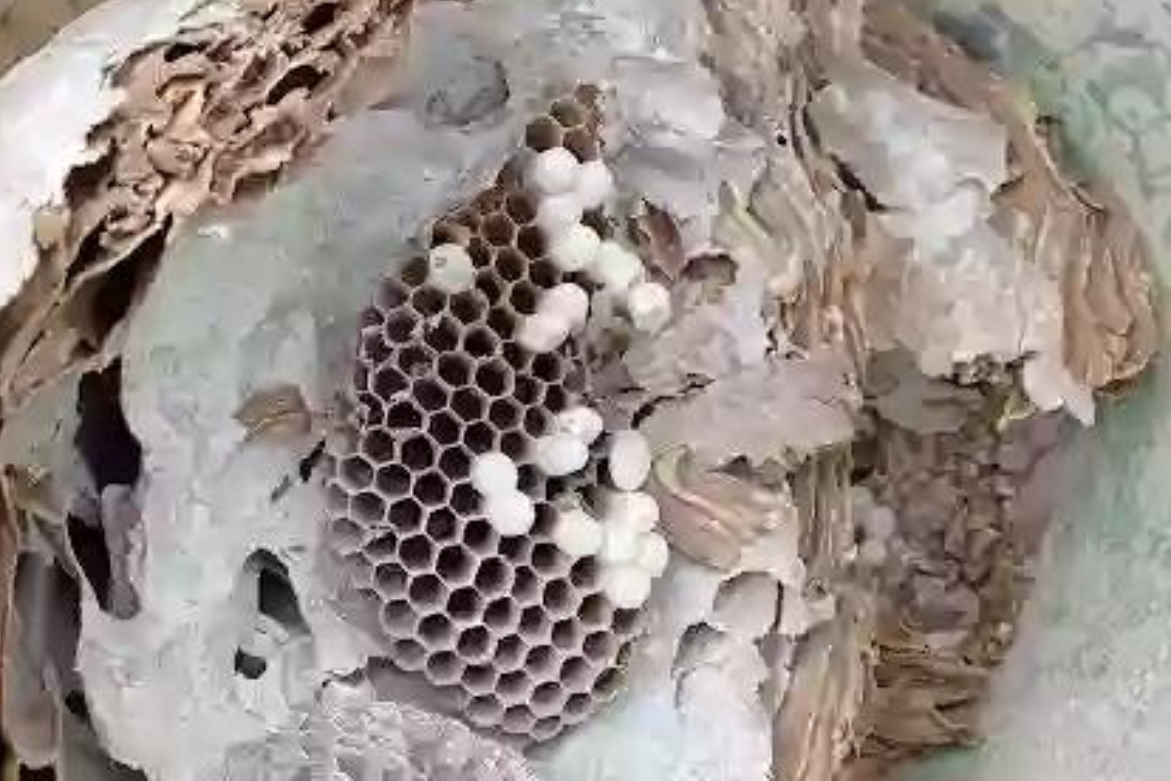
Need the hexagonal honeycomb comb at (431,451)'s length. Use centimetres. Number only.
8.8
